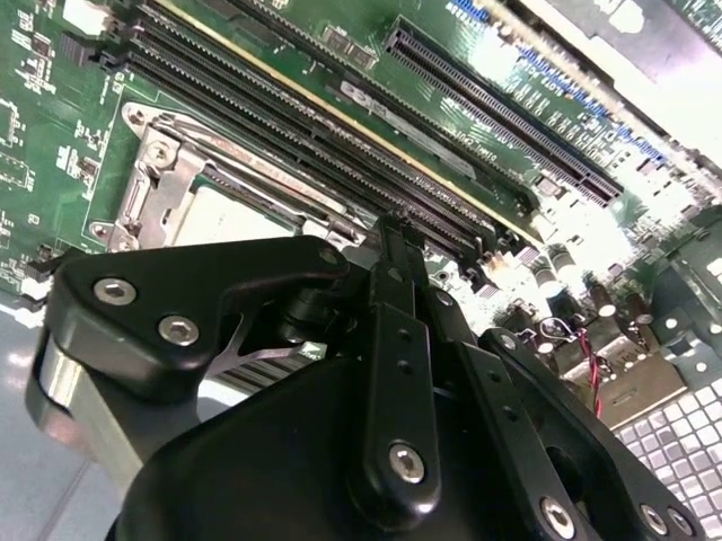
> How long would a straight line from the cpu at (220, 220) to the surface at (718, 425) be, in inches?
7.3
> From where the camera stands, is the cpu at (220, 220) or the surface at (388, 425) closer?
surface at (388, 425)
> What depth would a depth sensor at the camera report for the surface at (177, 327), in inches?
2.9
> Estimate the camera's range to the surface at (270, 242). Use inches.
4.3
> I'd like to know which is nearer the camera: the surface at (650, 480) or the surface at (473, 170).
surface at (650, 480)
